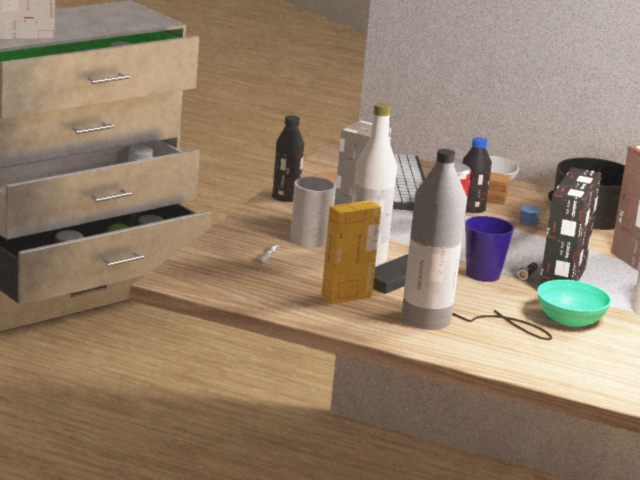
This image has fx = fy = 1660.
The z-distance from the camera to point x=610, y=186 is 10.9 ft.
The z-distance from the camera to the cup at x=486, y=247 is 10.0 ft.
From the lens, the mug at x=311, y=211 is about 10.3 ft away.
As the crow flies, the bottle at x=288, y=160 to the mug at x=311, y=211 is 0.8 ft.
The image puts the bottle at x=288, y=160 at a depth of 10.9 ft.
The distance separating the cup at x=486, y=247 and point x=553, y=312 is roughly 0.7 ft.
